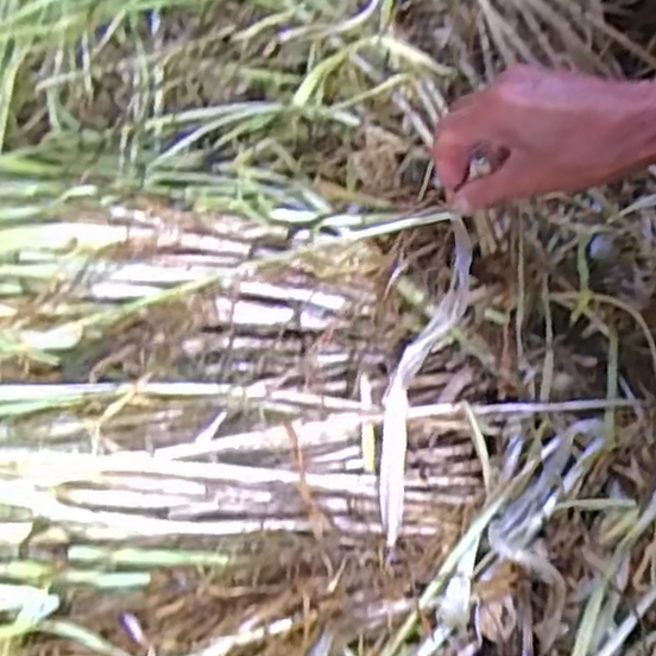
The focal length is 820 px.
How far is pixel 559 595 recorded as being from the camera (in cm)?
47.1

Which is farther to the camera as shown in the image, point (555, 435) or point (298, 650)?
point (555, 435)

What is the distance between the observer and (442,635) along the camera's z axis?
444 mm

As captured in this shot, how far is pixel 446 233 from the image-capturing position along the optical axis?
55.2cm

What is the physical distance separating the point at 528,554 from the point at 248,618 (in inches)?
6.43

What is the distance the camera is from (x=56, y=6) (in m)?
0.638

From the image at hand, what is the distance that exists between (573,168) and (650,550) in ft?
0.760

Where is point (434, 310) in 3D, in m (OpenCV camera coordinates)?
(0.067, -0.010, 0.509)

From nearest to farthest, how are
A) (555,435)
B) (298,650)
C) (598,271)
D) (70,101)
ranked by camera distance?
(298,650) < (555,435) < (598,271) < (70,101)

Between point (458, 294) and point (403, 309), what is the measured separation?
3.7 centimetres

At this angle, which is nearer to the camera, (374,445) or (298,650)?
(298,650)

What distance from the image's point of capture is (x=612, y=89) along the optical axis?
44.3cm

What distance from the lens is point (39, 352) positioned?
531mm

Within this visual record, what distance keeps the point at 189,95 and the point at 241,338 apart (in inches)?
9.50

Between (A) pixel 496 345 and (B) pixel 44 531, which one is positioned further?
(A) pixel 496 345

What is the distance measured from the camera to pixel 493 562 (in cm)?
46.6

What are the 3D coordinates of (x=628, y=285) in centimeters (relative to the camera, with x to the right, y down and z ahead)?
(21.3, -3.0, 56.4)

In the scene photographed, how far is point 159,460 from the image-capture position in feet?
1.605

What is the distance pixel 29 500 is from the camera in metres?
0.473

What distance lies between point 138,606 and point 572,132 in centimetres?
36.2

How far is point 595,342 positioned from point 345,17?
0.284 meters

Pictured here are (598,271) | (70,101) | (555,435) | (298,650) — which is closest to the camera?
(298,650)

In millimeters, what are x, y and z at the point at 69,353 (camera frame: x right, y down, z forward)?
(-156, 17, 525)
